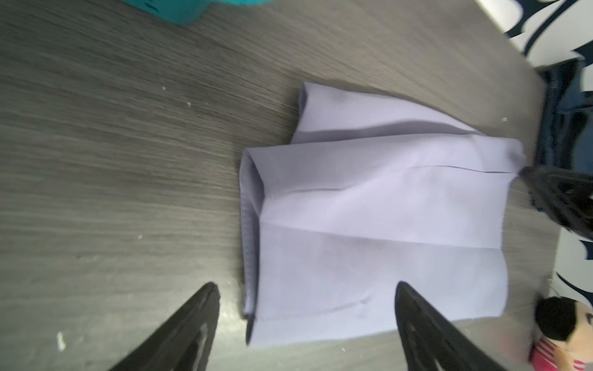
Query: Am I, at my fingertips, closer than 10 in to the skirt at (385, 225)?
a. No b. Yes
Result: b
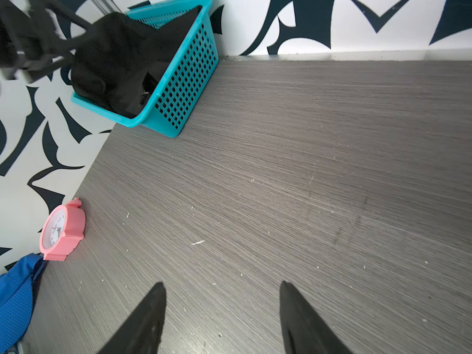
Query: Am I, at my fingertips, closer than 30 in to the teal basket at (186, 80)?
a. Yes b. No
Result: a
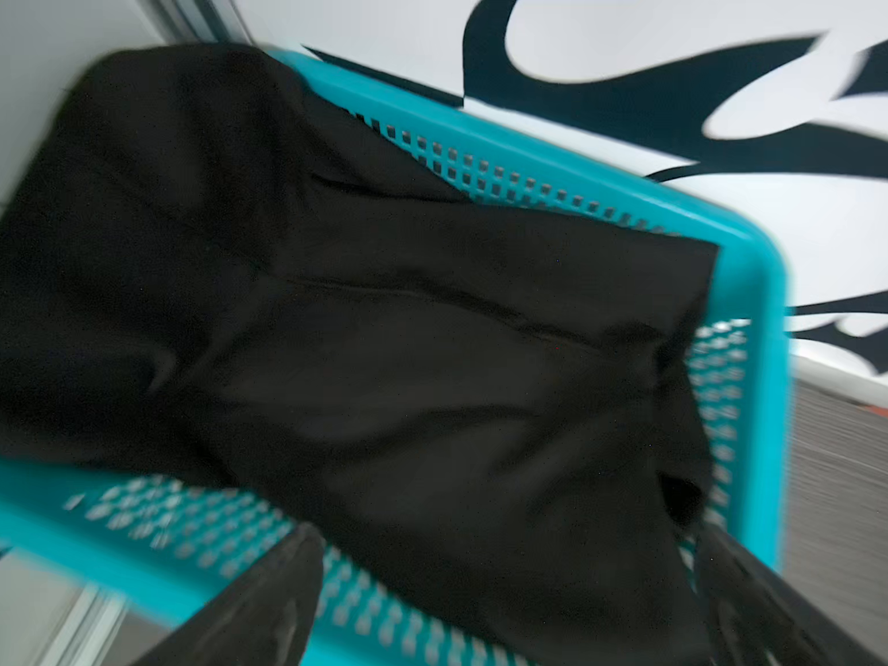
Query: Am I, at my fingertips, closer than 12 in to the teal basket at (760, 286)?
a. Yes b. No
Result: a
